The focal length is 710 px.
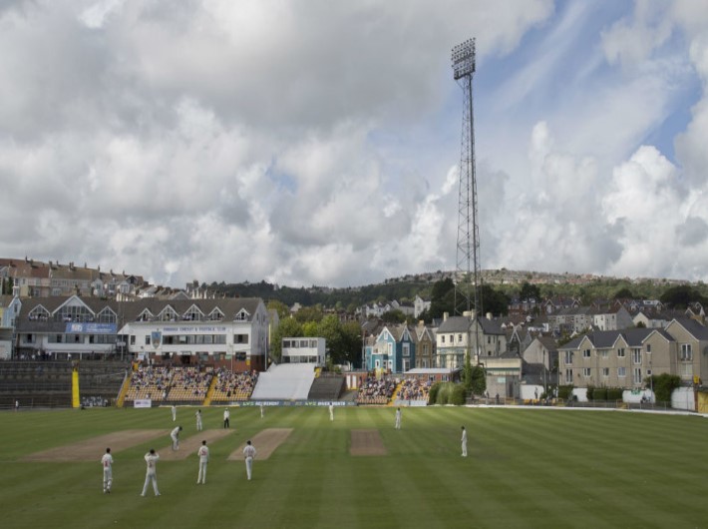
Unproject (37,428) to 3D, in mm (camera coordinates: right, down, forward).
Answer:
(-23349, 12097, 52500)

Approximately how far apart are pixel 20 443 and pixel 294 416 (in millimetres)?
25043

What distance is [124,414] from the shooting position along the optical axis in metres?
67.2

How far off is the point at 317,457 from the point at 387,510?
1268cm

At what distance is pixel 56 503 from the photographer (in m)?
24.3

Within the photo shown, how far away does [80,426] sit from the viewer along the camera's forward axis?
54031 millimetres

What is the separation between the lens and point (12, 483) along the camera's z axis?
28.4 m

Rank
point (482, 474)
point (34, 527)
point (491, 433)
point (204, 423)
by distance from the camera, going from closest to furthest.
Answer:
point (34, 527) < point (482, 474) < point (491, 433) < point (204, 423)

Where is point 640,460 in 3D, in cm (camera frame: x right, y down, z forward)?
(1342, 917, 3331)

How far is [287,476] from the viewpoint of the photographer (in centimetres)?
2908

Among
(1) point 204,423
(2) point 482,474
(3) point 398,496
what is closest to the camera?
(3) point 398,496

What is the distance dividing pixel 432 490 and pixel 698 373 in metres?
60.8

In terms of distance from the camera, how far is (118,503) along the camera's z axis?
24.0 m

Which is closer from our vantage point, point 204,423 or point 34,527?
point 34,527

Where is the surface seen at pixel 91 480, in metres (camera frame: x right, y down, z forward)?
(-10.68, 8.78, 28.94)

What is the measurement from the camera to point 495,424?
5256 centimetres

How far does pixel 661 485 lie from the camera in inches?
1054

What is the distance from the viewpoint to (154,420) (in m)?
59.4

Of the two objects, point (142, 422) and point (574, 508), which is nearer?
point (574, 508)

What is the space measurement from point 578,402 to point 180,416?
132 ft

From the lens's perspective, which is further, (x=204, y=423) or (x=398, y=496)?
(x=204, y=423)

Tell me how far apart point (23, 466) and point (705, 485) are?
95.7 ft

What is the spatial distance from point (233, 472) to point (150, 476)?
548 cm
